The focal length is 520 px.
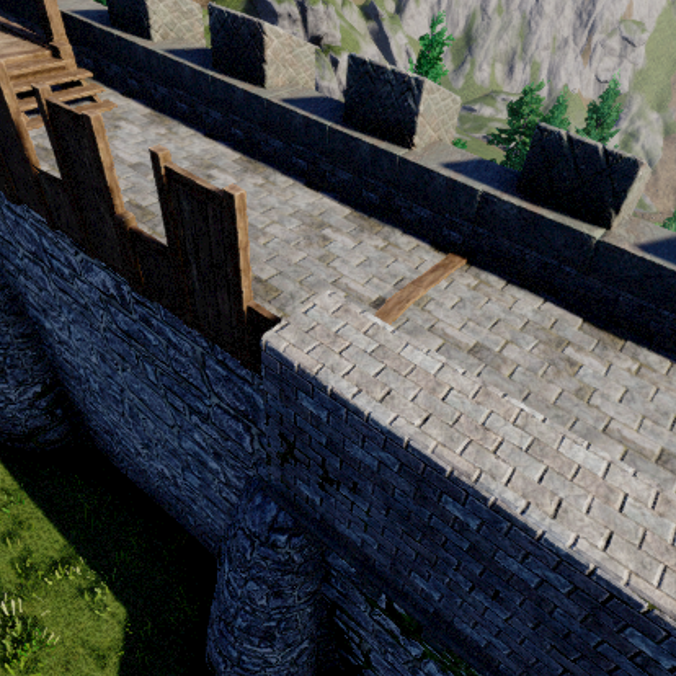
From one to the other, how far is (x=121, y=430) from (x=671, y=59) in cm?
9426

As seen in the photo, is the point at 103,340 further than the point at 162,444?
No

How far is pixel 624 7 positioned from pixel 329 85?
52.2 metres

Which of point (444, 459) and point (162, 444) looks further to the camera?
point (162, 444)

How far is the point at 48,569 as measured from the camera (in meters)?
11.4

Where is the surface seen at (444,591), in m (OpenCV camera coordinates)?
(1.03, 2.43, 4.88)

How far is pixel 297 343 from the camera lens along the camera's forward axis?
4.68 metres

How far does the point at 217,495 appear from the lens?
31.7ft

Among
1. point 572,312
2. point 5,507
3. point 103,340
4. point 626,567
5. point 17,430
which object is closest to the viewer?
point 626,567

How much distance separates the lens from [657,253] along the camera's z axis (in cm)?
613

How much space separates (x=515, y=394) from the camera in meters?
5.75

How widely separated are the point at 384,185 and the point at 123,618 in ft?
33.0

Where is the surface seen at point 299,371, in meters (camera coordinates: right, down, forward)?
(-0.32, 0.30, 4.57)

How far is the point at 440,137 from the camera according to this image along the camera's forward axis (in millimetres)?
8094

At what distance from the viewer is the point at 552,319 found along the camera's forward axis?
6.76m

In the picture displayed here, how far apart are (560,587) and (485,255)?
4.85 metres

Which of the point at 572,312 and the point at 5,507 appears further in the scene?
the point at 5,507

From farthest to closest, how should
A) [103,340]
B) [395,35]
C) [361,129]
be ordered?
[395,35] → [103,340] → [361,129]

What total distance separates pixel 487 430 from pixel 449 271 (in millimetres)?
3604

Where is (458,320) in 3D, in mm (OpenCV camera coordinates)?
(1552, -210, 6613)

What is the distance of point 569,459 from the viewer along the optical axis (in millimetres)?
3940

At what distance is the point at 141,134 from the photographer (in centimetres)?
974

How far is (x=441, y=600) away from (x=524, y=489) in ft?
6.47
